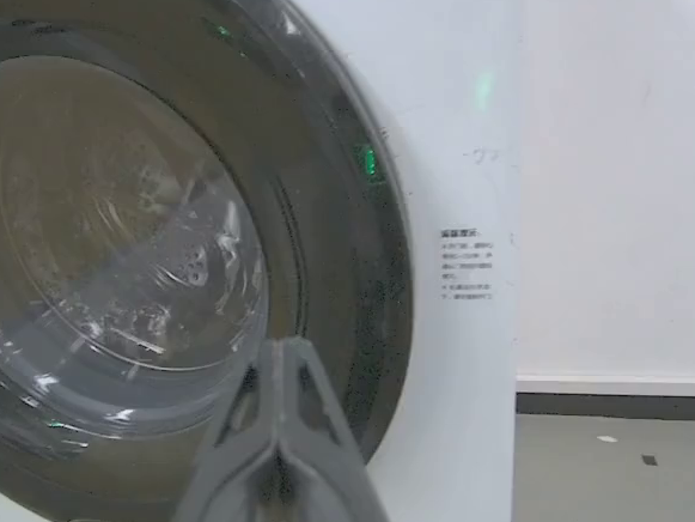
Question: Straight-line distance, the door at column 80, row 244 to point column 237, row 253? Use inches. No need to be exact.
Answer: 6 inches

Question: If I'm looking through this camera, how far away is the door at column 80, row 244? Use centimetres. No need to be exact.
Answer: 46 centimetres

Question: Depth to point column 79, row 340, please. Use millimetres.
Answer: 496 millimetres

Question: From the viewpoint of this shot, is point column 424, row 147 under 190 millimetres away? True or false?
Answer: False

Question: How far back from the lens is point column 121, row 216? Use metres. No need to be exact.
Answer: 0.44 metres

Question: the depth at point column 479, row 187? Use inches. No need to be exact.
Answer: 14 inches

